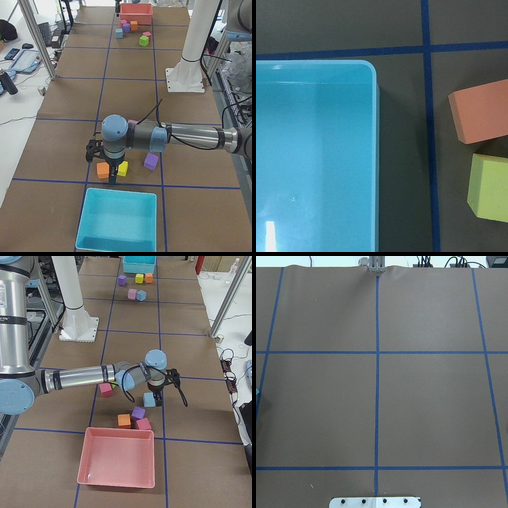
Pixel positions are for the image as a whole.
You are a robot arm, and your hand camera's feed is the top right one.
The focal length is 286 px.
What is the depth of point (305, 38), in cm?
39.1
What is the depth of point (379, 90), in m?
0.380
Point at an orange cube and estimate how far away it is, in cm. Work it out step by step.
Position in the image: (484, 111)
Endpoints: (477, 85), (490, 139)
Size in pixels = sqrt((490 - 477)^2 + (139 - 85)^2) = 56 px
Physical size ≈ 6.2 cm
Distance from the camera = focal length * physical size / size in pixels = 286 * 6.2 / 56 = 31.7 cm
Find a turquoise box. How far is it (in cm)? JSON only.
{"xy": [293, 159], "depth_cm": 38.1}
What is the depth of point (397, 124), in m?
0.382
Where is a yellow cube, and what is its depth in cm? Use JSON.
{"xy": [502, 188], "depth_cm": 31.5}
